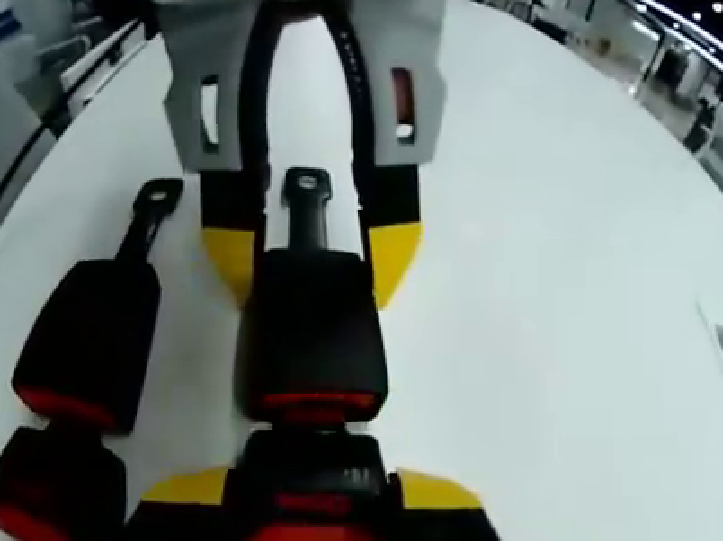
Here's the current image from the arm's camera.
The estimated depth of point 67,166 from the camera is 0.22 metres.
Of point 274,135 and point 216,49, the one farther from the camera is point 274,135.
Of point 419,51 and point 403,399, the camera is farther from point 403,399.
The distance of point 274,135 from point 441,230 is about 0.14 metres.
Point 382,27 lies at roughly 0.10 metres from the camera.
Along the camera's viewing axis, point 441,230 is 0.23 metres out.
